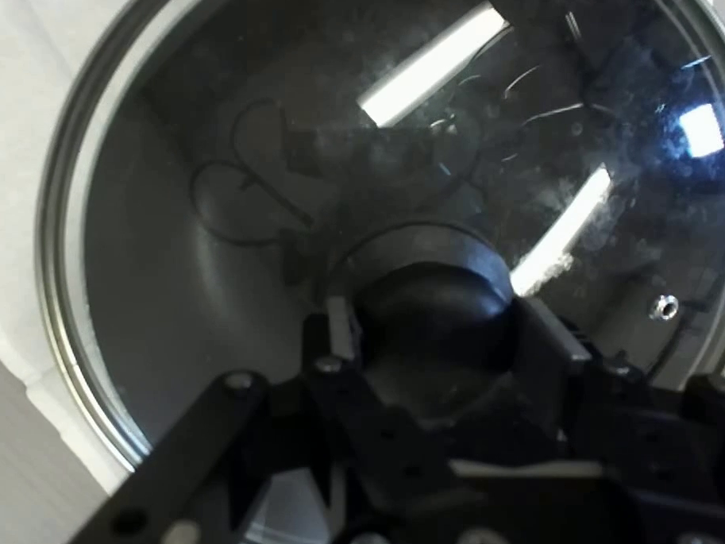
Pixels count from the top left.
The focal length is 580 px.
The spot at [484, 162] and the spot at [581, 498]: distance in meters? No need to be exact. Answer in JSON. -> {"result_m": 0.13}
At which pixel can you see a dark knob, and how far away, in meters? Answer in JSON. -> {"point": [430, 290], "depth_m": 0.16}
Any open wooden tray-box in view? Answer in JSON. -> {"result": false}
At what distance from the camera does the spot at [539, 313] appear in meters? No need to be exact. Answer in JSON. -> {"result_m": 0.16}
